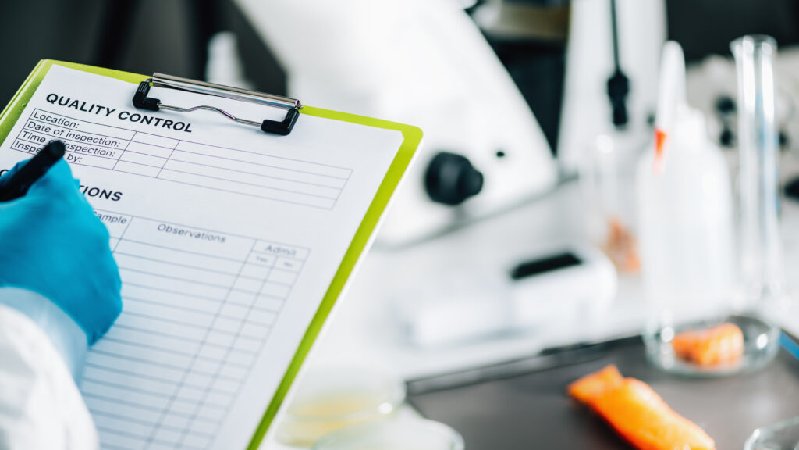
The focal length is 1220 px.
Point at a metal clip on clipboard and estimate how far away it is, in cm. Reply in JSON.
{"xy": [225, 94], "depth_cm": 67.5}
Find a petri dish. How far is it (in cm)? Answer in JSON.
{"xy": [750, 359], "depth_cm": 84.5}
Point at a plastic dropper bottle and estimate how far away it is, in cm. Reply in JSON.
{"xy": [683, 216], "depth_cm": 91.5}
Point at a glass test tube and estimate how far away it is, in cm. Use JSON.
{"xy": [759, 165], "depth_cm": 91.9}
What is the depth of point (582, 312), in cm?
93.9
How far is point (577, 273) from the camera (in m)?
0.939
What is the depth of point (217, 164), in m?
0.661
